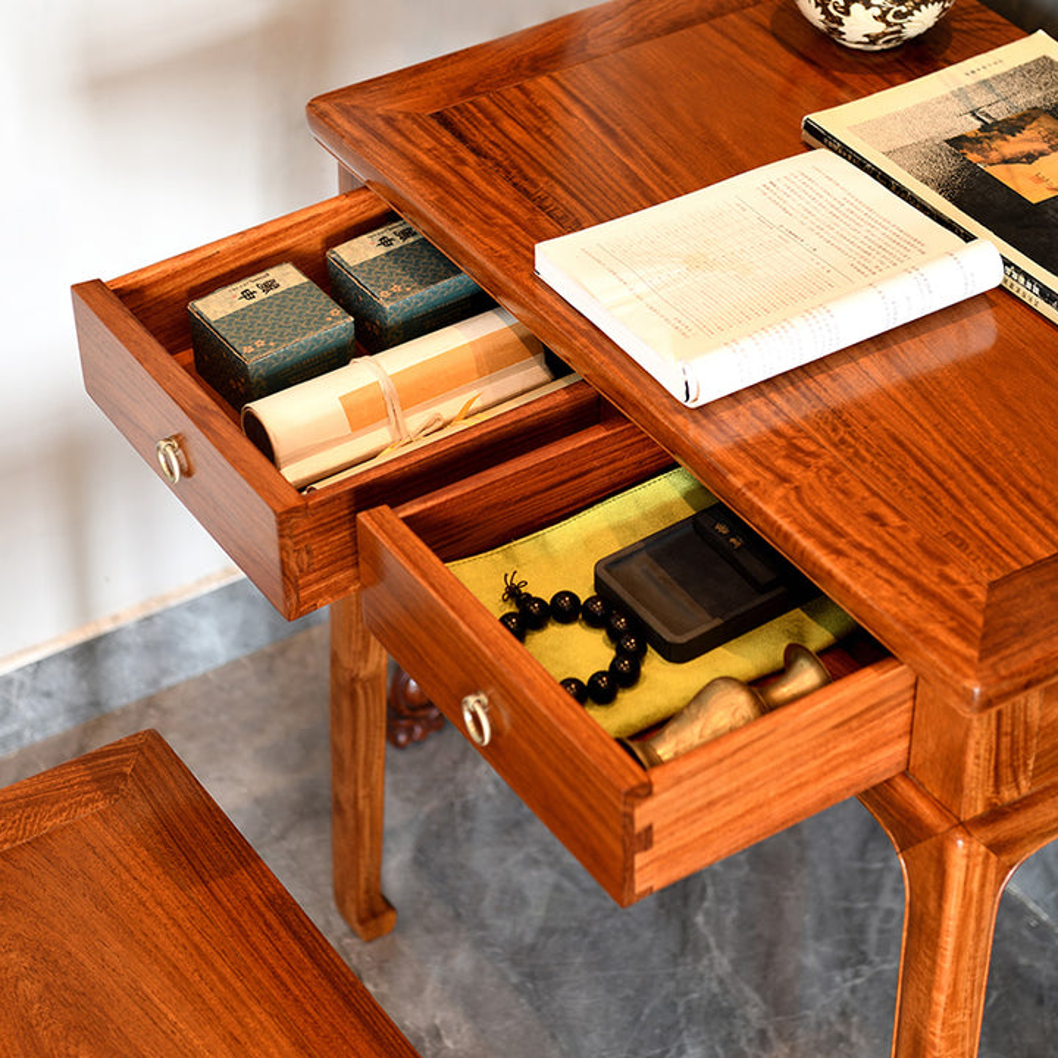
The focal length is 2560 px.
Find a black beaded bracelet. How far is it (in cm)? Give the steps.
Position in the image: (591, 617)
Edges: (504, 582), (638, 676)
Size in the image = √((638 − 504)² + (676 − 582)²) = 164 px
Real size ≈ 9.1 cm
Depth = focal length × real size / size in the image = 2560 × 9.1 / 164 = 142.0 cm
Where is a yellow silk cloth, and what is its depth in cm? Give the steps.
Position in the image: (594, 647)
Edges: (456, 562), (817, 650)
Size in the image = √((817 − 456)² + (650 − 562)²) = 372 px
Real size ≈ 21.0 cm
Depth = focal length × real size / size in the image = 2560 × 21.0 / 372 = 144.5 cm
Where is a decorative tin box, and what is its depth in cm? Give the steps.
Position in the image: (268, 334)
Edges: (194, 348), (351, 319)
Size in the image = √((351 − 194)² + (348 − 319)²) = 160 px
Real size ≈ 9.7 cm
Depth = focal length × real size / size in the image = 2560 × 9.7 / 160 = 155.2 cm
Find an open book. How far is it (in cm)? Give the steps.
Position in the image: (761, 274)
Edges: (563, 296), (991, 247)
Size in the image = √((991 − 563)² + (296 − 247)²) = 431 px
Real size ≈ 24.1 cm
Depth = focal length × real size / size in the image = 2560 × 24.1 / 431 = 143.1 cm
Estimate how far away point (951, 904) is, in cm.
135.9
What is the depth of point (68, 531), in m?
1.954
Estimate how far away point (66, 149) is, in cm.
177.3
